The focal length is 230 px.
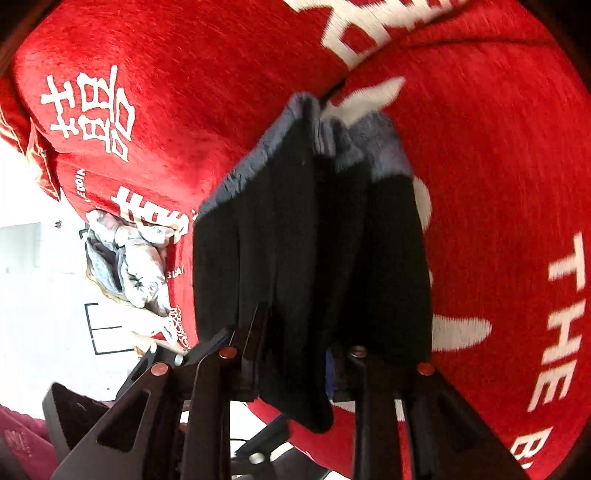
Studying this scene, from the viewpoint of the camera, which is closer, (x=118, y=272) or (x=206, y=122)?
(x=206, y=122)

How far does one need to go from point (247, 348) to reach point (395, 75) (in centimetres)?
20.8

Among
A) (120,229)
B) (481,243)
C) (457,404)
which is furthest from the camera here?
(120,229)

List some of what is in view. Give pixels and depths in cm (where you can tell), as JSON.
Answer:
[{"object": "crumpled grey-white cloth", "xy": [133, 266], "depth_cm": 70.0}, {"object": "red blanket", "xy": [498, 166]}, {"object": "pants", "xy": [310, 258]}]

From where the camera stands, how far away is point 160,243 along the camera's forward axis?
731 mm

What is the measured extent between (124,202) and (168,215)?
16.2cm

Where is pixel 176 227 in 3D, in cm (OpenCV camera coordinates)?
(-40.6, -8.4, 71.7)

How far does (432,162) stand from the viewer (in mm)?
118

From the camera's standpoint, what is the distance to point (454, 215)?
0.361ft

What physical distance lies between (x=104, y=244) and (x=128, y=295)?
224 millimetres

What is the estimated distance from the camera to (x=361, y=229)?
117 millimetres

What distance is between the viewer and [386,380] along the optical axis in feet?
0.199

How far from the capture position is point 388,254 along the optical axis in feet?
0.368

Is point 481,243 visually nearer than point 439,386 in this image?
No

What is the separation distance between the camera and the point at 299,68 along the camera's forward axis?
142 millimetres

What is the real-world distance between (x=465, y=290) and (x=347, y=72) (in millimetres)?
195

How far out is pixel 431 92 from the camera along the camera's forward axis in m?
0.107

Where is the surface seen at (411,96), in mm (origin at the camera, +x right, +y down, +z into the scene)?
(88, -114, 119)
